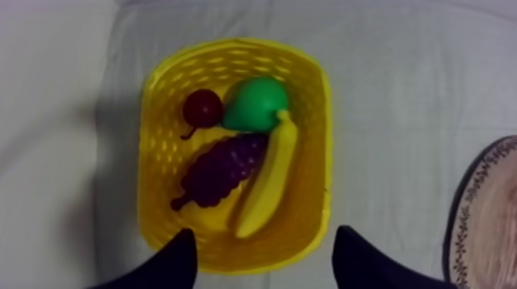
What is the position of the green pear expressed in the camera frame? Axes: x right, y down, z forward. Answer in cm.

0.0, -4.9, 33.6

x, y, z in cm of the banana relative to the camera (x right, y down, z forward)?

0.8, 3.8, 33.6

